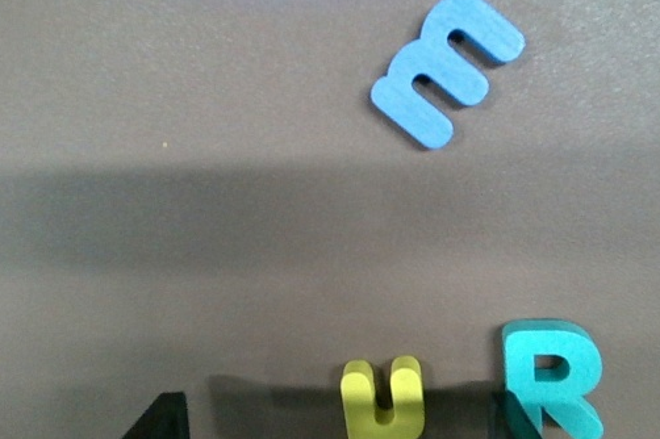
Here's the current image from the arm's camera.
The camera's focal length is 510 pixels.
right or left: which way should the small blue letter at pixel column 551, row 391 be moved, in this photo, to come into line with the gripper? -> left
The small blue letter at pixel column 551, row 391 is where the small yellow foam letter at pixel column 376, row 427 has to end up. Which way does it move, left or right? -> right
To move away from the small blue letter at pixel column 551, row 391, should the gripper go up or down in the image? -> down
